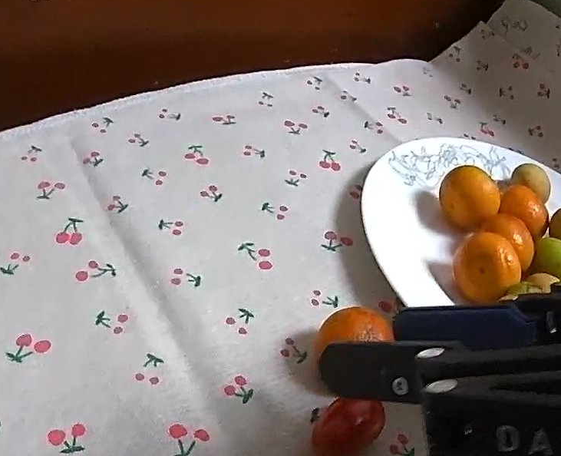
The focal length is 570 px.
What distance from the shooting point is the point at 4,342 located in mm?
210

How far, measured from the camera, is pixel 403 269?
0.862ft

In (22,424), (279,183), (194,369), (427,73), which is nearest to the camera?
(22,424)

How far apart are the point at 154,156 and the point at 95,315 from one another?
11.4cm

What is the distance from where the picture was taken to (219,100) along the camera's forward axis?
0.365m

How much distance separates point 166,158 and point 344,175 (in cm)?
10.1

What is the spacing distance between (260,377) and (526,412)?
5.08 inches

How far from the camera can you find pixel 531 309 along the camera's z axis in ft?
0.618

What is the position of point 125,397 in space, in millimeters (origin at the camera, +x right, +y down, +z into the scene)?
(-58, 63, 202)

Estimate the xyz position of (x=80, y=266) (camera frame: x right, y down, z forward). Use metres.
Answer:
(-0.090, 0.016, 0.247)

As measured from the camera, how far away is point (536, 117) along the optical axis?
426 millimetres

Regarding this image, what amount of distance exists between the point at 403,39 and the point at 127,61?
0.759ft

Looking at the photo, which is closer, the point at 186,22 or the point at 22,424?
the point at 22,424

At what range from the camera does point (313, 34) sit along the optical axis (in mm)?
435

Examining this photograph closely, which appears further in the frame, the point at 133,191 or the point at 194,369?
the point at 133,191

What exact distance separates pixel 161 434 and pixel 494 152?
0.284 metres

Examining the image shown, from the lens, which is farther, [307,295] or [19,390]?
[307,295]

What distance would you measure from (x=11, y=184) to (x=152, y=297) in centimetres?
10.9

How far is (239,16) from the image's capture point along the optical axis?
40.0cm

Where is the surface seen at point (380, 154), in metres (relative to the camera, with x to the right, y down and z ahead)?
(0.063, -0.047, 0.356)

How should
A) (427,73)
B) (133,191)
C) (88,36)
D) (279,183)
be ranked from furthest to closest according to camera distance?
(427,73) > (88,36) > (279,183) > (133,191)

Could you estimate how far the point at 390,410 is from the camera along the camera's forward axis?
0.724 ft

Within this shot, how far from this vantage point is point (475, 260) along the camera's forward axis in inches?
10.06
